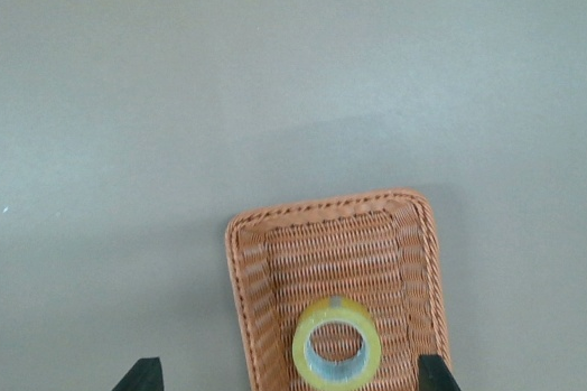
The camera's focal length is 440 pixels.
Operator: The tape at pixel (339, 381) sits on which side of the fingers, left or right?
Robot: Right
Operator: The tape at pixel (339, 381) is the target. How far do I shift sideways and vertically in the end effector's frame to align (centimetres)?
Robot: Right: 4.0 centimetres, then down: 20.7 centimetres
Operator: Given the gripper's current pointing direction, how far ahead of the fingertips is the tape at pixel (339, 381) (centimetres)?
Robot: Around 36.3 centimetres
